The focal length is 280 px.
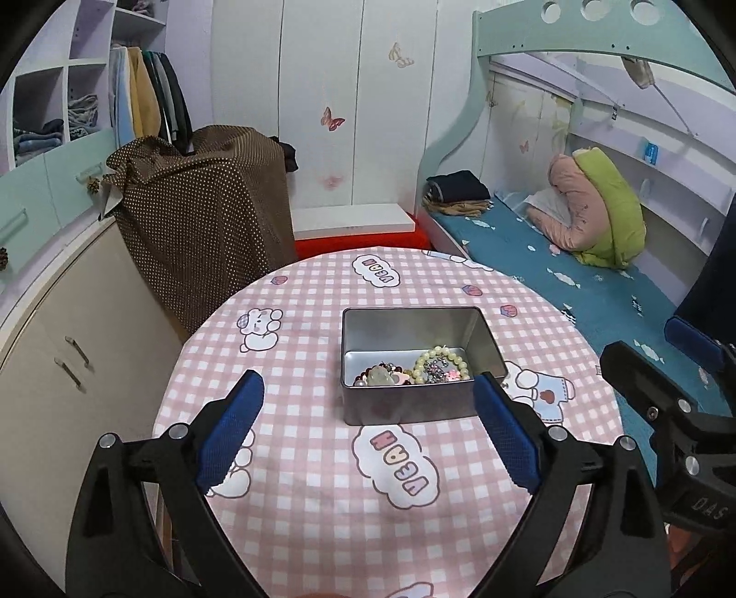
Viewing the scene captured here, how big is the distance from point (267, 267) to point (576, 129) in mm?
2112

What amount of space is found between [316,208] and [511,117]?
132.5cm

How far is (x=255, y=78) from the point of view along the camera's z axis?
0.989m

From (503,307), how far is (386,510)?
32.3cm

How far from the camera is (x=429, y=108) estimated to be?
125.4 centimetres

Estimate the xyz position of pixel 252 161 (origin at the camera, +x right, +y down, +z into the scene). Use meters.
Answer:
(-0.349, -0.404, 0.731)

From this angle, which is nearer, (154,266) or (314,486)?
(314,486)

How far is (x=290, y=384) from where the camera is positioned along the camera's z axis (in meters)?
0.282

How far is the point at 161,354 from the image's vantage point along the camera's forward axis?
830 mm

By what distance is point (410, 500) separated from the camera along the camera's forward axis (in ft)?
0.622

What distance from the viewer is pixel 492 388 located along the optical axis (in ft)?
0.318

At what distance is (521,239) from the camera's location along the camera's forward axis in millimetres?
1216

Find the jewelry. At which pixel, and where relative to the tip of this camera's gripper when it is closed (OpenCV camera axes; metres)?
[421, 368], offset (0.057, 0.043, 0.165)

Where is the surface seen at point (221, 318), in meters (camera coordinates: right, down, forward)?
(-0.204, 0.030, 0.354)

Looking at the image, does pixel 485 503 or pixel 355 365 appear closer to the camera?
pixel 485 503

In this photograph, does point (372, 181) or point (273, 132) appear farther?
point (372, 181)

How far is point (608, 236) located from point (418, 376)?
134.7cm

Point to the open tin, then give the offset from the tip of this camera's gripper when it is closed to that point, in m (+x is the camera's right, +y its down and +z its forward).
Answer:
(414, 405), offset (0.039, 0.059, 0.096)

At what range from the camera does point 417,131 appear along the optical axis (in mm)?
1332
